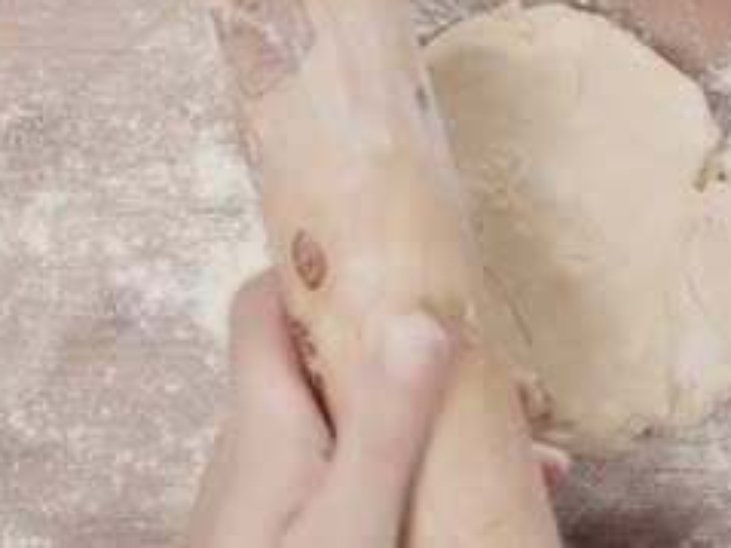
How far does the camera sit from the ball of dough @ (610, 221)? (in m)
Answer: 0.839 metres
